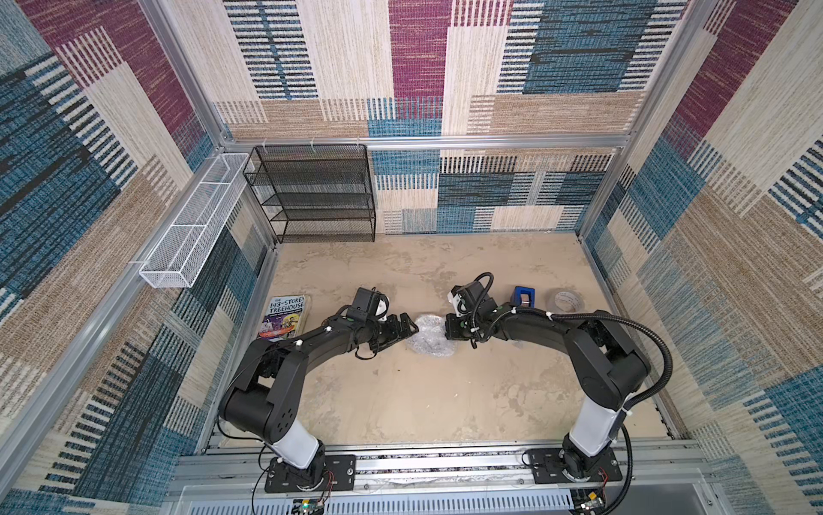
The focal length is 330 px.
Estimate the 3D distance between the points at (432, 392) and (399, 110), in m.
0.774
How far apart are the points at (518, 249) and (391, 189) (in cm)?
50.6
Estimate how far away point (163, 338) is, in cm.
73.8
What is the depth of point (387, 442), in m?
0.800
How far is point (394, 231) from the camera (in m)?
1.258
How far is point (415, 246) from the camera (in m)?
1.213
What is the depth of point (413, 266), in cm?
114.4
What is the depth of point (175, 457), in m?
0.767
